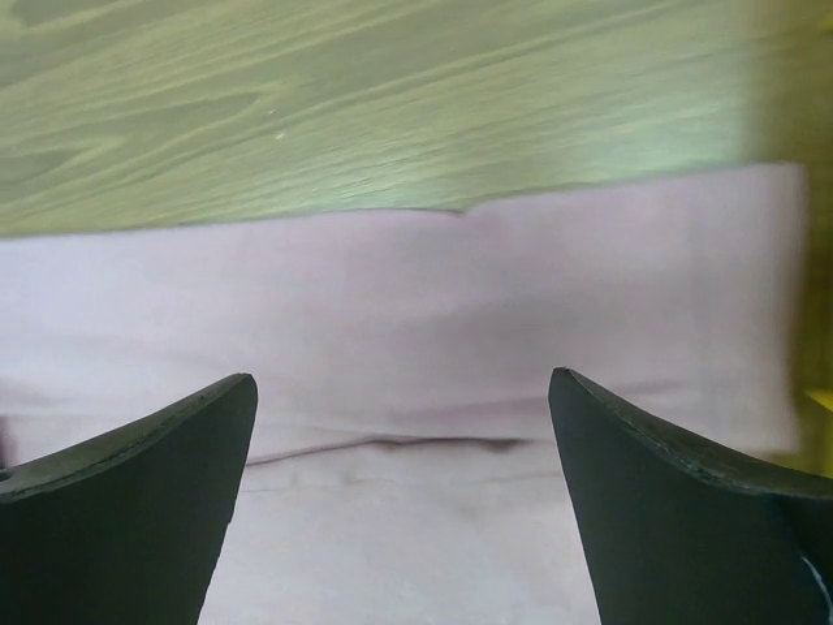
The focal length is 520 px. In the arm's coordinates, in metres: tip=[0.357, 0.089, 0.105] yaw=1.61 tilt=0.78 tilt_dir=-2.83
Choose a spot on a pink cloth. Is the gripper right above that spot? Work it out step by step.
Pink cloth: at (406, 328)
Going straight down, the gripper lands at: (452, 337)
Gap right in the picture: about -0.020 m
Gap up in the picture: about 0.004 m
Picture right, in the arm's axes = (cos(yaw), sin(yaw)) = (cos(1.61), sin(1.61)) = (-0.039, 0.999)
Picture up, in the arm's axes = (-sin(yaw), cos(yaw)) = (-0.999, -0.039)
Move = gap right * picture right + gap up * picture up = -0.020 * (-0.039, 0.999) + 0.004 * (-0.999, -0.039) = (-0.003, -0.020) m
Goal = tip + move = (0.357, 0.089) + (-0.003, -0.020) = (0.354, 0.069) m
Length of the move = sqrt((-0.003)^2 + (-0.020)^2) = 0.02022 m
Lined up (within 0.02 m)? 0.02022 >= 0.02, so no
